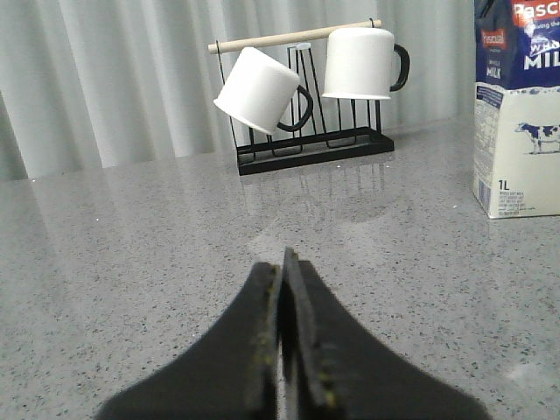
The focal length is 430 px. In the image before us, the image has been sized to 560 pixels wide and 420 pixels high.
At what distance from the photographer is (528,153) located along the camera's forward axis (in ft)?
1.12

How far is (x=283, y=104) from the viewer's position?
57.6cm

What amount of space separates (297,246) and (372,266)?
0.07 m

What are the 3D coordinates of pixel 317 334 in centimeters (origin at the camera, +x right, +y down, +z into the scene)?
(0.7, 2.6, 7.8)

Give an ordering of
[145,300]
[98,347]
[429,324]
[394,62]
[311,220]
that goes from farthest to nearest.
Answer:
[394,62] > [311,220] > [145,300] > [98,347] > [429,324]

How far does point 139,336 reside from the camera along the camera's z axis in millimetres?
284

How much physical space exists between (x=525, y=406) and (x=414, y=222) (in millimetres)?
207

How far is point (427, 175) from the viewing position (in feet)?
1.66

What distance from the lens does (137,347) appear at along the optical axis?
0.892 feet

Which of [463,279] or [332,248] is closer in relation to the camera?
[463,279]

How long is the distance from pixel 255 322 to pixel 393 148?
57.5cm

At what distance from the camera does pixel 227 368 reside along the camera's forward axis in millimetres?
66

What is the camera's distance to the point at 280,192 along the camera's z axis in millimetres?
522

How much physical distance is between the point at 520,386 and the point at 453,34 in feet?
2.26

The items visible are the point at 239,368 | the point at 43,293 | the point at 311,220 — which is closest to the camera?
the point at 239,368

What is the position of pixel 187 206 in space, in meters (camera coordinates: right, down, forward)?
(-0.113, 0.019, 0.521)

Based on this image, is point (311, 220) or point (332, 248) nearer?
point (332, 248)

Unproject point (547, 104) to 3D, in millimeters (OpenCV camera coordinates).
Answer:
(198, -64, 321)

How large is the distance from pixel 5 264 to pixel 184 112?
414 millimetres

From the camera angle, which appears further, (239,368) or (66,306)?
(66,306)

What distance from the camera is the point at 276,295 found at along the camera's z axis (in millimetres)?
97

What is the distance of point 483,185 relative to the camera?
38.9 cm

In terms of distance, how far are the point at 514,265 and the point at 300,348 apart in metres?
0.28
